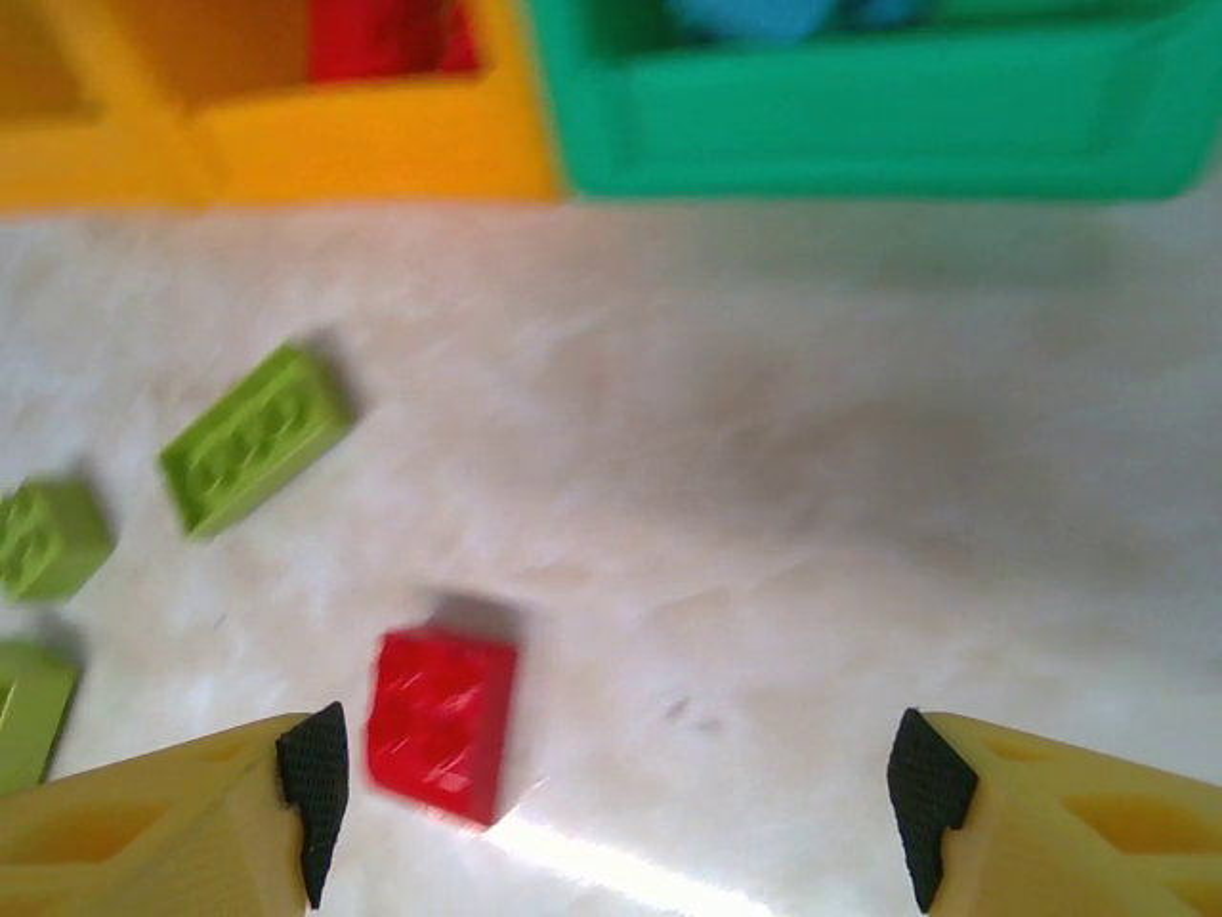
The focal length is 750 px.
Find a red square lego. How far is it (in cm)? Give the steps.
Position in the image: (440, 721)
Endpoints: (427, 803), (450, 631)
Apparent span = sqrt((450 - 427)^2 + (803 - 631)^2) = 174 px
Real span ≈ 4.2 cm
Distance = focal length * real span / apparent span = 750 * 4.2 / 174 = 18.1 cm
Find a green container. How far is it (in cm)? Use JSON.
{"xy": [1003, 96], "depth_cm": 12.8}
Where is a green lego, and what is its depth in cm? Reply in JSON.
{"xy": [287, 411], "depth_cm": 22.6}
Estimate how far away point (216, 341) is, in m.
0.251
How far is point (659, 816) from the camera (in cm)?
18.0
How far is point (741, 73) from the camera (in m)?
0.141
